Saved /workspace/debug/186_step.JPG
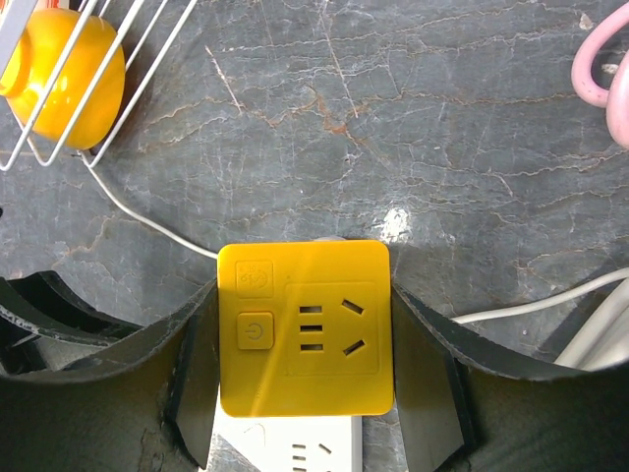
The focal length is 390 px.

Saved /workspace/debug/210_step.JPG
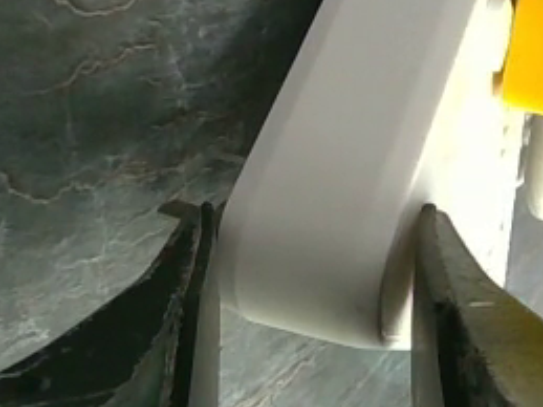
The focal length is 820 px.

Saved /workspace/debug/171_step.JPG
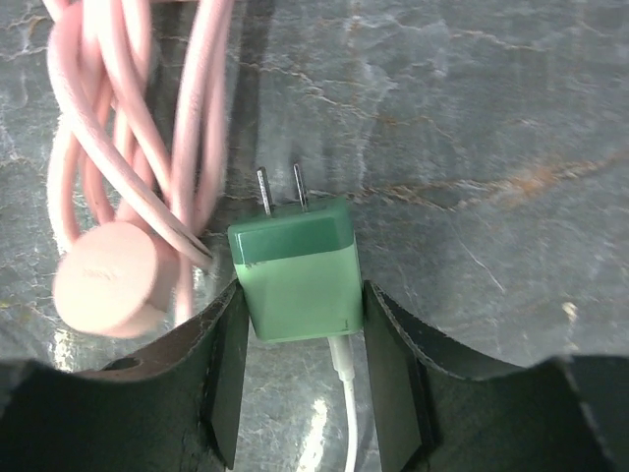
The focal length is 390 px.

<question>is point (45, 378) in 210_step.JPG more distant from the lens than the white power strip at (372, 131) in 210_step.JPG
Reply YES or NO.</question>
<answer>NO</answer>
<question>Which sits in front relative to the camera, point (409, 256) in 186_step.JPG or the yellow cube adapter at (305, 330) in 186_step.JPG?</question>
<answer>The closer one is the yellow cube adapter at (305, 330) in 186_step.JPG.</answer>
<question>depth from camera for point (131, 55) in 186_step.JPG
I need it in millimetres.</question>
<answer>It's roughly 319 millimeters from the lens.</answer>
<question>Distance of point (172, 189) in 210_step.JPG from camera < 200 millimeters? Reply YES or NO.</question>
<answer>YES</answer>
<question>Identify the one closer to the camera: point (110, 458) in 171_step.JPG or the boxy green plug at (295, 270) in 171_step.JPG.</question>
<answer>Pretty sure it's point (110, 458) in 171_step.JPG.</answer>
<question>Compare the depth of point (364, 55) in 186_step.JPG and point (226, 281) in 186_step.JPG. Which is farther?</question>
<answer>Point (364, 55) in 186_step.JPG.</answer>
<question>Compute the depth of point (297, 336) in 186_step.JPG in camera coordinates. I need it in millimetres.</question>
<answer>127 millimeters from the camera.</answer>
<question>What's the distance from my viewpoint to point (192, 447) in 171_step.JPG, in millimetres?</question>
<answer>75 millimeters from the camera.</answer>
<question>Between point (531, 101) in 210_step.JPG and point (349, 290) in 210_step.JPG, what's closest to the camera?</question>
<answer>It's point (349, 290) in 210_step.JPG.</answer>
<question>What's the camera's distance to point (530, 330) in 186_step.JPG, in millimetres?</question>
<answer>Approximately 187 millimeters.</answer>
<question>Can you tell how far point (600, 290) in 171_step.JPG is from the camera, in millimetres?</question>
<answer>Close to 149 millimeters.</answer>
